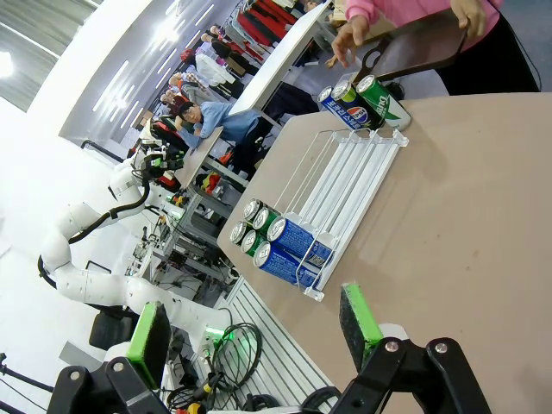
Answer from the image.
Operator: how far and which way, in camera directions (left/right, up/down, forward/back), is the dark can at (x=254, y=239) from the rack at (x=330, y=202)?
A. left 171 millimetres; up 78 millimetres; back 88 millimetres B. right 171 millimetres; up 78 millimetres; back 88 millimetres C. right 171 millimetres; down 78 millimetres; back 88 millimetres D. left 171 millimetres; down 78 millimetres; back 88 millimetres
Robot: D
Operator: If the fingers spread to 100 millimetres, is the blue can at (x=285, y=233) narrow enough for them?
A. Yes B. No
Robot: A
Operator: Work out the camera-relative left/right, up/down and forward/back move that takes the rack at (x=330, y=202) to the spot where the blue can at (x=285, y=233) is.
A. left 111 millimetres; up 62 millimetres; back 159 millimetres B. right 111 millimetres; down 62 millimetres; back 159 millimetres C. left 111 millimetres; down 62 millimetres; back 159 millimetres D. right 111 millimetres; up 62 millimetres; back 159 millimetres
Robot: C
